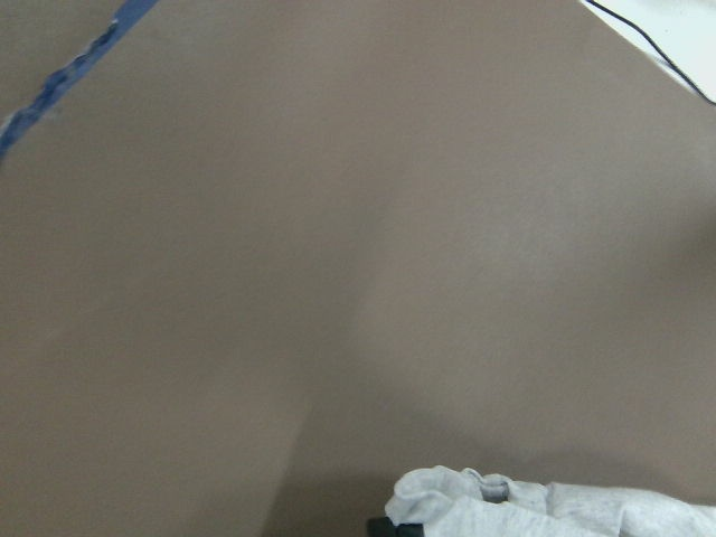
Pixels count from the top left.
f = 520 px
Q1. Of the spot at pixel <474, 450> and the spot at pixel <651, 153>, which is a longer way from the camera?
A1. The spot at pixel <651, 153> is the farther one.

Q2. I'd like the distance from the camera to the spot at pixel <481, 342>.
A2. I'd estimate 9.8 in.

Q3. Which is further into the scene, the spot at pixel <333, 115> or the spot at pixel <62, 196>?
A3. I think the spot at pixel <333, 115>.

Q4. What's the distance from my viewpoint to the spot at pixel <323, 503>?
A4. Roughly 8.4 in from the viewpoint.

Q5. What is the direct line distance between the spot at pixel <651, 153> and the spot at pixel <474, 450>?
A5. About 8.3 in.

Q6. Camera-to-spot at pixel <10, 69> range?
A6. 8.6 in from the camera.

